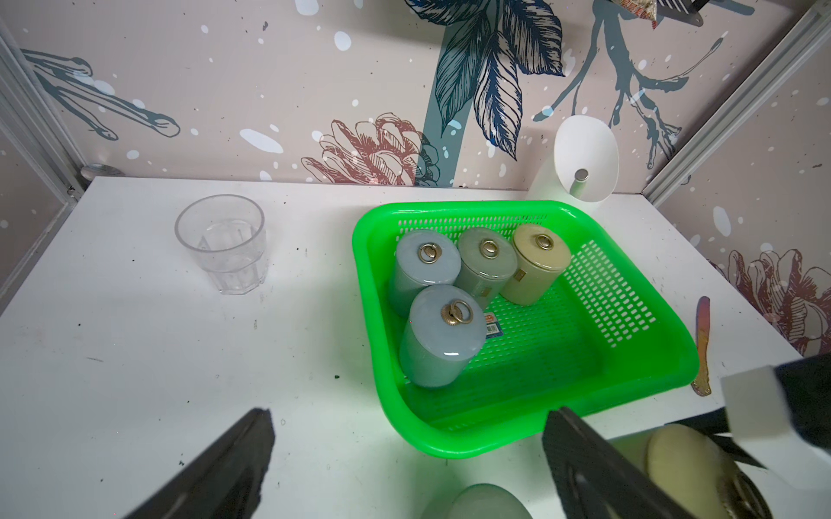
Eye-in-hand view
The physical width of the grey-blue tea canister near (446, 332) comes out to 0.07 m.
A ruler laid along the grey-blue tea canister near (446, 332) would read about 0.10 m.
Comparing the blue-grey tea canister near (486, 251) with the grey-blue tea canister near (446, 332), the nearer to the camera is the grey-blue tea canister.
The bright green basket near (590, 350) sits 0.41 m from the camera.
